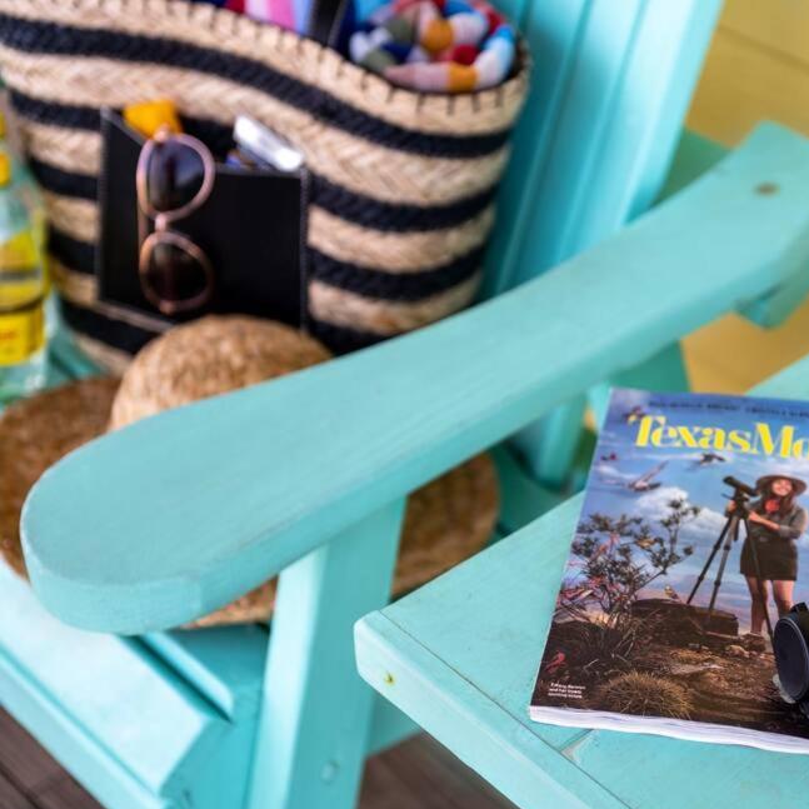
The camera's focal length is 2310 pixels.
the sunglasses longest dimension = 0.12 metres.
